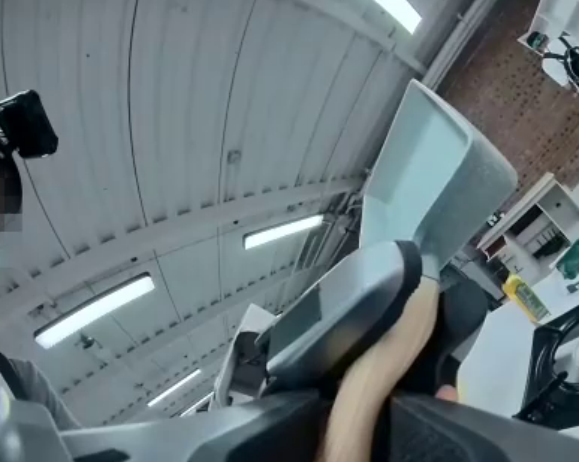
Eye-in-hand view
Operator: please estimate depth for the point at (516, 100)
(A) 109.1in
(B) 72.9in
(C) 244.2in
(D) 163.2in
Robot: B
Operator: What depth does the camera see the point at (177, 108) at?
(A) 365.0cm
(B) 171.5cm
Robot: B
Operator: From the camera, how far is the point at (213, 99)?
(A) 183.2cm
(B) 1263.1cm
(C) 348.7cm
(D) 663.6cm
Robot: A
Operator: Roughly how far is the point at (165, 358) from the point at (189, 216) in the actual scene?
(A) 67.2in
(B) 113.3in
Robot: B
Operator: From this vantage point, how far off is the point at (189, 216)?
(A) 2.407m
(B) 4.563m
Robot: A
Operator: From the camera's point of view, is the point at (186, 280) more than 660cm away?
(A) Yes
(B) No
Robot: B
